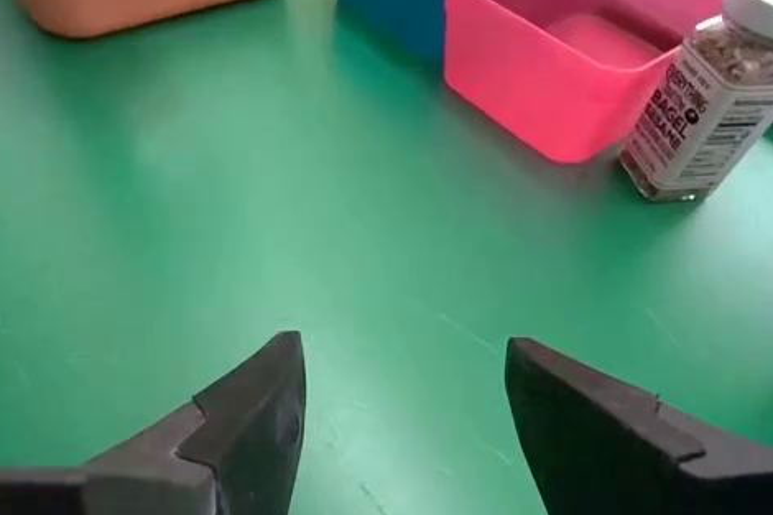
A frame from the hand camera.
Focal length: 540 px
In the left-right direction, the pink tray @ 574,91 is displaced from the claw by 0.10 m right.
Measured in the wrist cam image, the pink tray @ 574,91's vertical distance from the end effector's aim line is 0.04 m up.
Looking down the gripper's axis, the fingertips are behind the pink tray @ 574,91 by 0.19 m.
